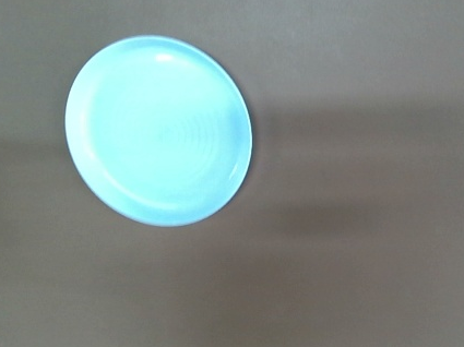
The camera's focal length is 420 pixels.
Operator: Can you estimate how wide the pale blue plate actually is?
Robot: About 0.186 meters
